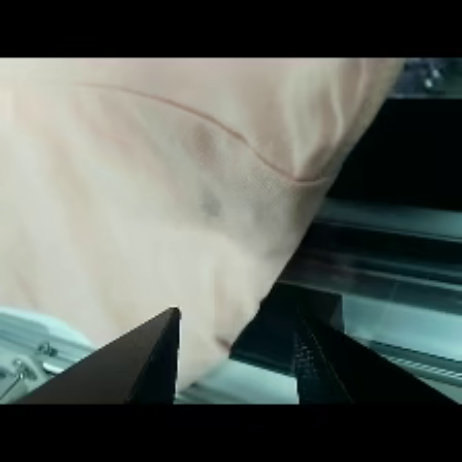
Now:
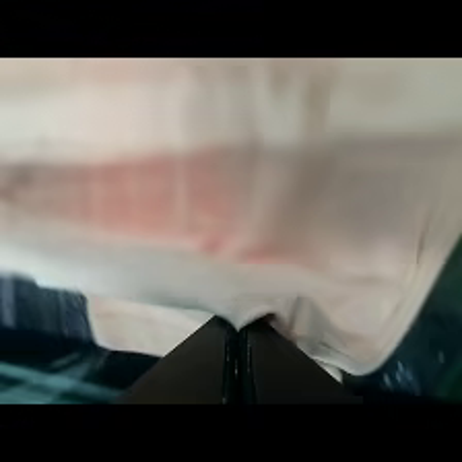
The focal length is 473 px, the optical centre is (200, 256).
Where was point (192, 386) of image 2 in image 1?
on the gripper
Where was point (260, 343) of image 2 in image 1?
on the gripper
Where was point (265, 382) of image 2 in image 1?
on the gripper
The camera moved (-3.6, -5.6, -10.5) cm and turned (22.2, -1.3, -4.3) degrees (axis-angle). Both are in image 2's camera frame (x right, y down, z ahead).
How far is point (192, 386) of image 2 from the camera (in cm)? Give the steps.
Same point in image 1: it moves with the camera, so can't triangulate
Estimated depth ≈ 10.9 cm
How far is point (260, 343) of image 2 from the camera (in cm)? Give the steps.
Same point in image 1: it moves with the camera, so can't triangulate
Estimated depth ≈ 13.7 cm
